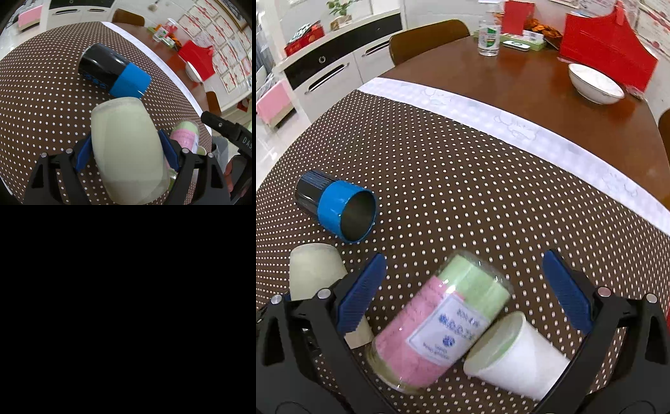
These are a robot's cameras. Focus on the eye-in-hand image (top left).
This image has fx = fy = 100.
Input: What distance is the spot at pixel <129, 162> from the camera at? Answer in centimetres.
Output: 6.8 centimetres.
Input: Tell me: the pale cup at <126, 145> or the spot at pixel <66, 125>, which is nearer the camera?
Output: The pale cup at <126, 145>.
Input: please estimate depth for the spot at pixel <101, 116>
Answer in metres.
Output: 0.092 metres.
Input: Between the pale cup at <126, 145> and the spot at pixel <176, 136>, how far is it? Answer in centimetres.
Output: 13.2 centimetres.
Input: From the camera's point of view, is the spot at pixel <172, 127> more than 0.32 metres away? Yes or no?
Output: No.
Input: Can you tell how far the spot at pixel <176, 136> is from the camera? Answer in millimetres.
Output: 162 millimetres.
